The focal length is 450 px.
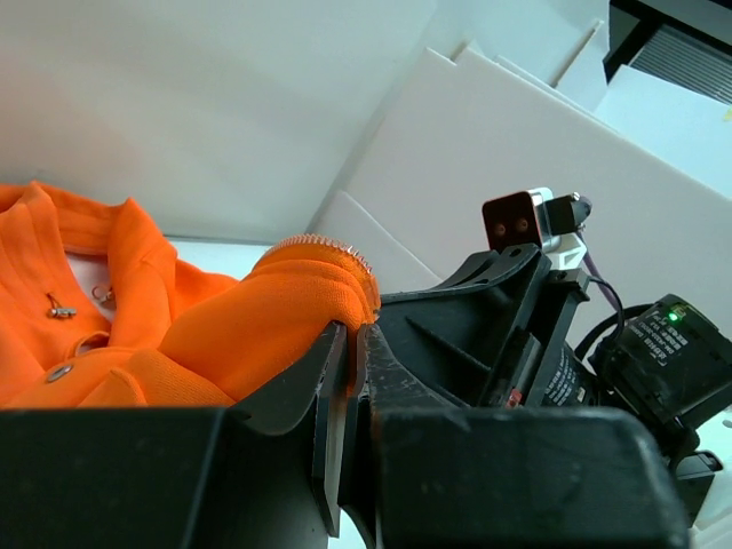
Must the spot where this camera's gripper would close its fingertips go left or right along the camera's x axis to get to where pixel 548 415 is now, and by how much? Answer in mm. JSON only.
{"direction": "right", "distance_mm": 19}

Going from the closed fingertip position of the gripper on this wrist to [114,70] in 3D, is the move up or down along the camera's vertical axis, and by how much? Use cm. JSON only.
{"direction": "up", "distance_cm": 26.0}

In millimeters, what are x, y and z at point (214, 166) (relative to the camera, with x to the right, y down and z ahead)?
(-245, -181, 705)

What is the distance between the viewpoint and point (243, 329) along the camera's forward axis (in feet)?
0.495

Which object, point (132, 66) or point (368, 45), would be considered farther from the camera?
point (368, 45)

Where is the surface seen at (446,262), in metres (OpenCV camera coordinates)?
(0.147, -0.035, 0.851)

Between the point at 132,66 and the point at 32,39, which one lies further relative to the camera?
the point at 132,66

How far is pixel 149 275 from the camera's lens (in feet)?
1.588

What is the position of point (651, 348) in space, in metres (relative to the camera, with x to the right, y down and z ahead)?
(0.157, 0.037, 0.246)

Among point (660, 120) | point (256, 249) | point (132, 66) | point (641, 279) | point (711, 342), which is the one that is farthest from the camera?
point (660, 120)

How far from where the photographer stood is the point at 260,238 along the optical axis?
0.904 meters

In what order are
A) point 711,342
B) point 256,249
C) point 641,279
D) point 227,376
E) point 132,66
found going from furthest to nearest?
point 256,249 → point 641,279 → point 132,66 → point 711,342 → point 227,376

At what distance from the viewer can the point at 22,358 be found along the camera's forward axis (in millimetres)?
347

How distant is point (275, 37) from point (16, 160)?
14.24 inches

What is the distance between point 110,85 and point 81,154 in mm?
96

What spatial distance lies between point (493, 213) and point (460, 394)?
0.444ft

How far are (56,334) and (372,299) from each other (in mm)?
379

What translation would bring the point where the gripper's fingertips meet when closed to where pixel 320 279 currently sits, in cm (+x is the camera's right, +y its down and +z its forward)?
(-1.0, -1.7, 0.0)

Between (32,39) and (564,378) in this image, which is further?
(32,39)

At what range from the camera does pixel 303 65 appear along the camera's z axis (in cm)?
69.7

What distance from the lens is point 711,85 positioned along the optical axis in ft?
9.152

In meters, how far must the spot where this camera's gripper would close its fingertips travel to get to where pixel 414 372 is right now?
0.066

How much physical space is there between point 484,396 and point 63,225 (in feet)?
1.733

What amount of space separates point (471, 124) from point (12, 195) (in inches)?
27.07

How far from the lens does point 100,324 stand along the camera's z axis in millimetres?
451

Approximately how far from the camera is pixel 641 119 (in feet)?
5.585

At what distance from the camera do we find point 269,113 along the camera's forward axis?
711 mm
